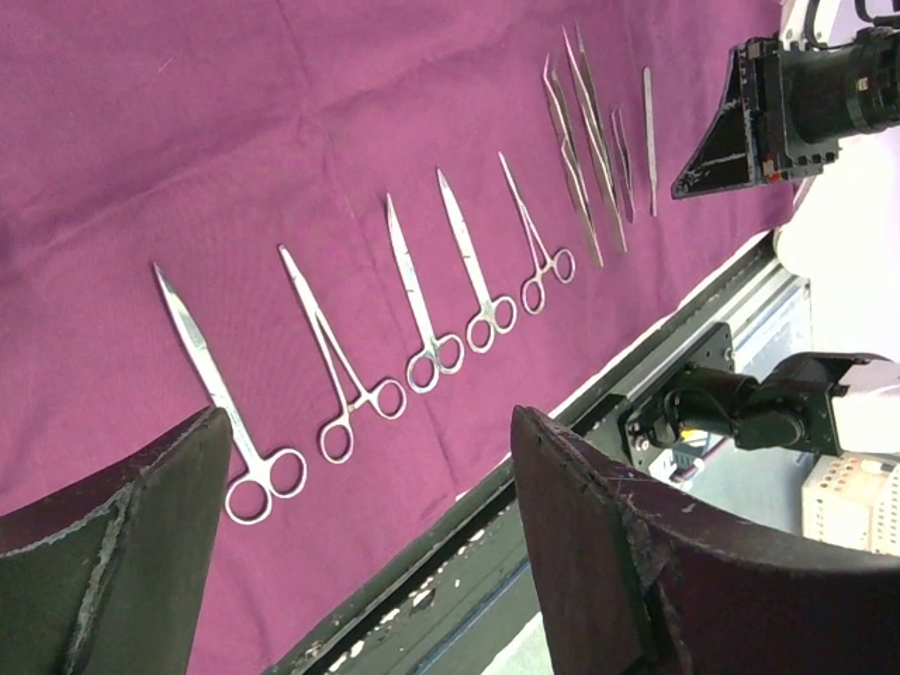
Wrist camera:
how far the instrument seen at <322, 333> from gripper fingers
0.221 meters
